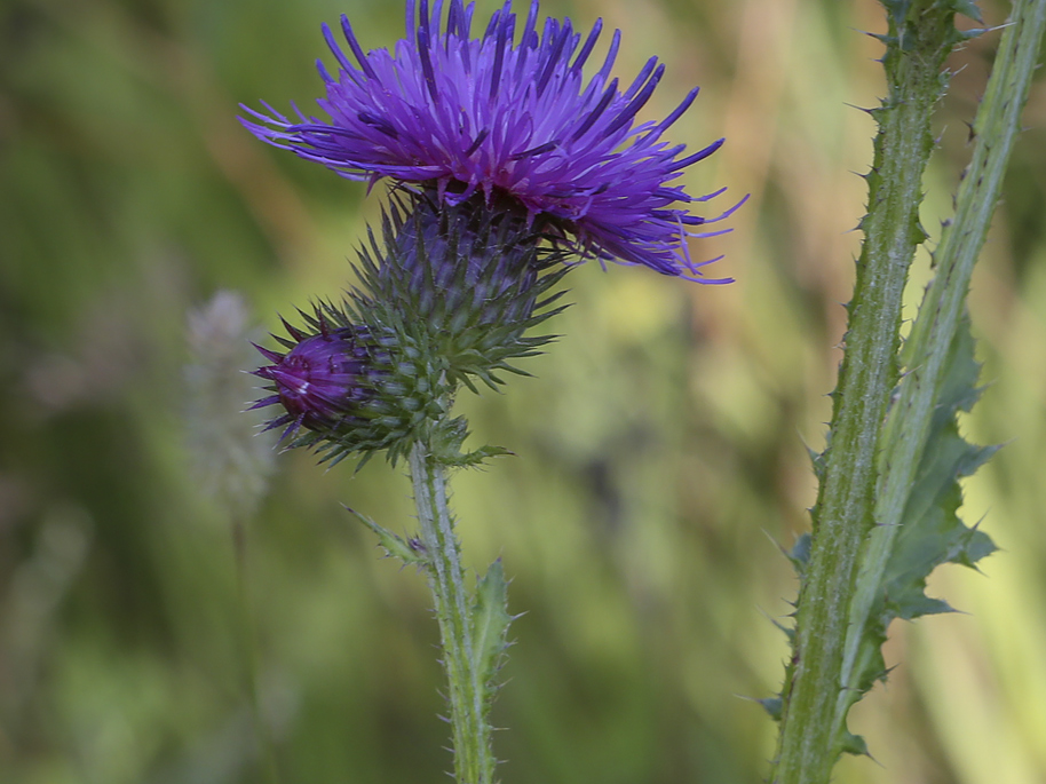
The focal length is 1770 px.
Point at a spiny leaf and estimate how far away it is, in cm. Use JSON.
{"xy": [914, 532], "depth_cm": 10.2}
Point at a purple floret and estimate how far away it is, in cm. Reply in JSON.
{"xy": [508, 131], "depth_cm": 11.0}
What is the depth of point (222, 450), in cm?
14.1
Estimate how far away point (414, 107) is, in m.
0.11
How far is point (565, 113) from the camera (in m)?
0.11
